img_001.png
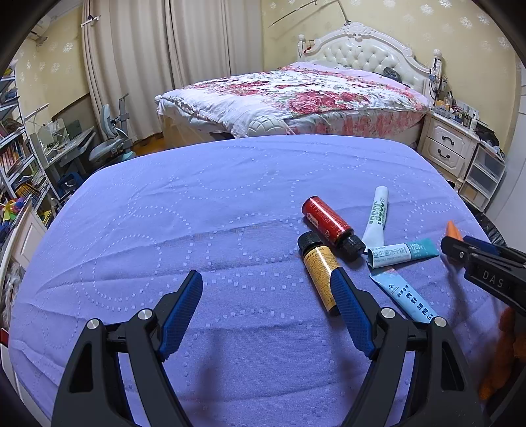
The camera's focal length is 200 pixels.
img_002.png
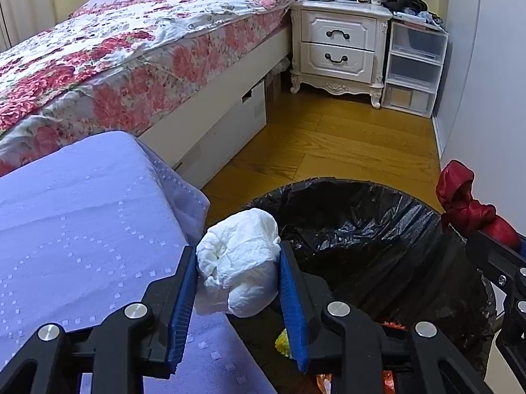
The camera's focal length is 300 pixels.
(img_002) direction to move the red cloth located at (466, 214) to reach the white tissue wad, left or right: left
